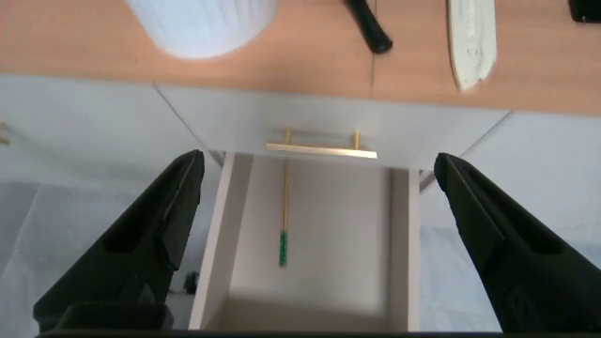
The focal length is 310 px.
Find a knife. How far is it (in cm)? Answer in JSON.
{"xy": [471, 42], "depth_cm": 30.6}
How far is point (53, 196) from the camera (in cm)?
111.7
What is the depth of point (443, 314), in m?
0.862
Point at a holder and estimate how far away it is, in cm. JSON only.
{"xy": [202, 23], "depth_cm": 26.3}
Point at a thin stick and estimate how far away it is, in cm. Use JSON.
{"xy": [284, 246], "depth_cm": 64.9}
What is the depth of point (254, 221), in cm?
66.4
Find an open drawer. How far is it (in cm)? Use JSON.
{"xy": [311, 253], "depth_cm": 64.4}
